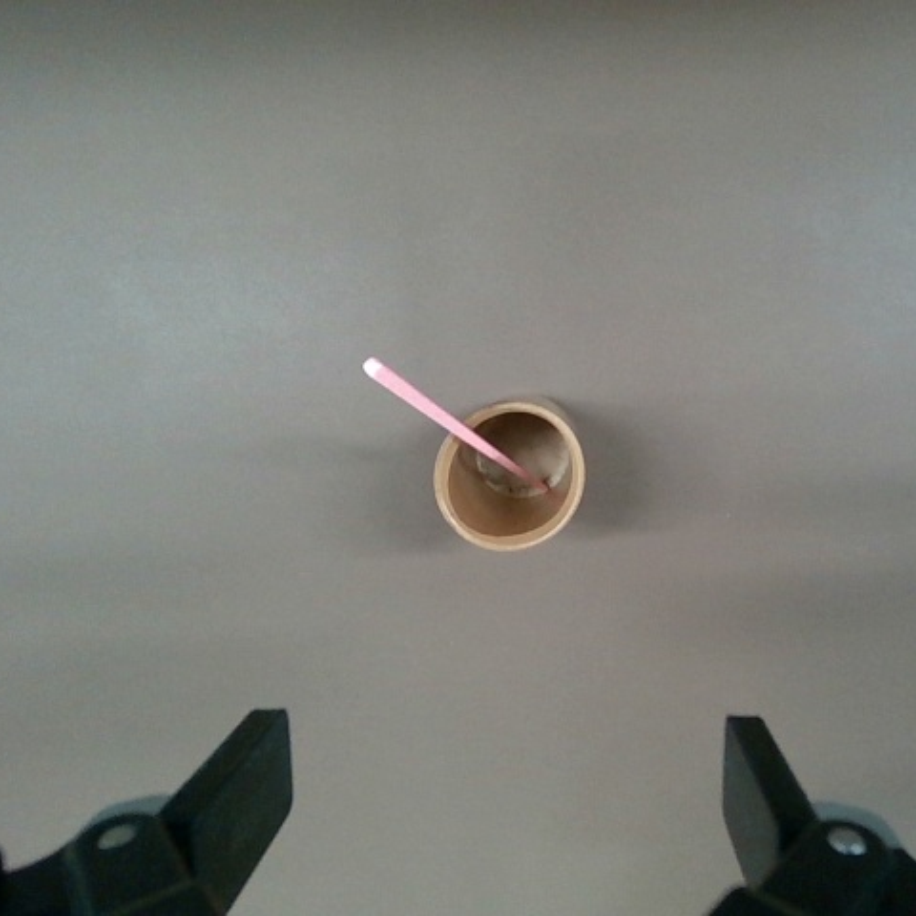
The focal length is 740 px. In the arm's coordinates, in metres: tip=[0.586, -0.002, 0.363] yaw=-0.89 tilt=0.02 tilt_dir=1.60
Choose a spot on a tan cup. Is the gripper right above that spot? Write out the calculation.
Tan cup: pixel (491, 506)
Going straight down, the gripper lands at: (546, 525)
Offset right in the picture ≈ -0.038 m
Offset up in the picture ≈ 0.001 m
Picture right, in the arm's axes = (cos(yaw), sin(yaw)) = (cos(-0.89), sin(-0.89)) = (0.629, -0.777)
Picture up, in the arm's axes = (-sin(yaw), cos(yaw)) = (0.777, 0.629)
Move = offset right × picture right + offset up × picture up = -0.038 × (0.629, -0.777) + 0.001 × (0.777, 0.629) = (-0.023, 0.030) m
Target = tip + move = (0.586, -0.002) + (-0.023, 0.030) = (0.563, 0.028) m
Length of the move = √((-0.023)² + 0.030²) = 0.038 m
Lined up (within 0.02 m)? 0.038 ≥ 0.02, so no
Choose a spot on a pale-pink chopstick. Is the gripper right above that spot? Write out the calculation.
Pale-pink chopstick: pixel (491, 453)
Going straight down, the gripper lands at: (546, 525)
Offset right in the picture ≈ -0.032 m
Offset up in the picture ≈ 0.039 m
Picture right, in the arm's axes = (cos(yaw), sin(yaw)) = (cos(-0.89), sin(-0.89)) = (0.629, -0.777)
Picture up, in the arm's axes = (-sin(yaw), cos(yaw)) = (0.777, 0.629)
Move = offset right × picture right + offset up × picture up = -0.032 × (0.629, -0.777) + 0.039 × (0.777, 0.629) = (0.010, 0.049) m
Target = tip + move = (0.586, -0.002) + (0.010, 0.049) = (0.596, 0.047) m
Length of the move = √(0.010² + 0.049²) = 0.050 m
Lined up (within 0.02 m)? 0.050 ≥ 0.02, so no
